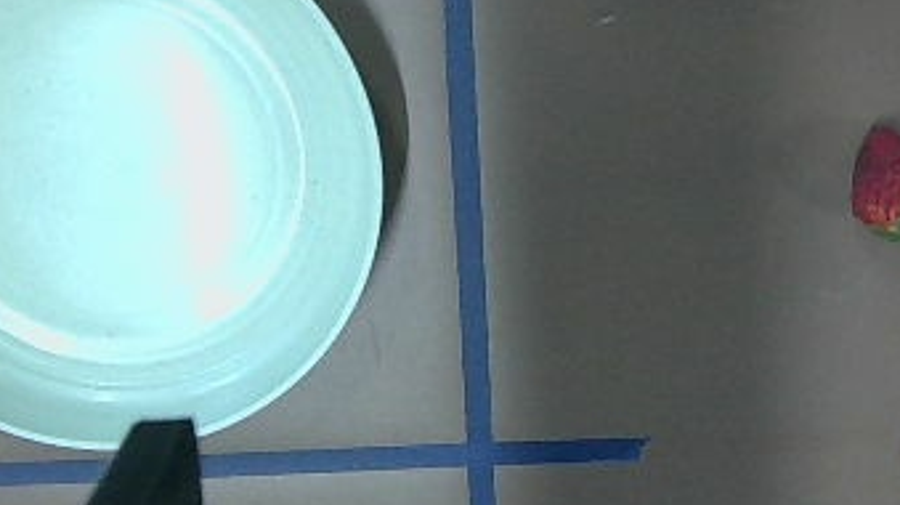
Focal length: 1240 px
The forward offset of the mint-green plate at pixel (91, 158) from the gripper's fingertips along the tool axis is 274 mm.
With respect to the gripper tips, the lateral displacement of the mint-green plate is 154 mm left.
